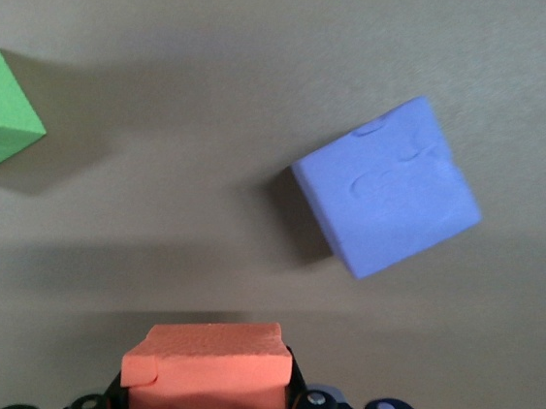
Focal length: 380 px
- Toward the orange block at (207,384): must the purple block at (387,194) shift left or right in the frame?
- Left.
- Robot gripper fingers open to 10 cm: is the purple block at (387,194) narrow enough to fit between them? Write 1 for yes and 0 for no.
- 1
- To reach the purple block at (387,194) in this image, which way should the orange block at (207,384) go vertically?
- Up.
